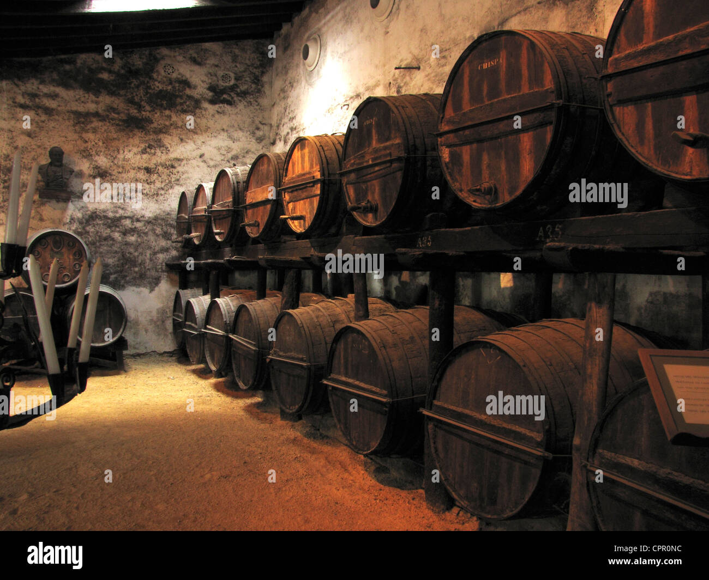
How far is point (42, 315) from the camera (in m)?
1.351
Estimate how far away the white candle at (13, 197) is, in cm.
138.7
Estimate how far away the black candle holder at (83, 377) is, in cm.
155.8
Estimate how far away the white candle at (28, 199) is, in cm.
145.3
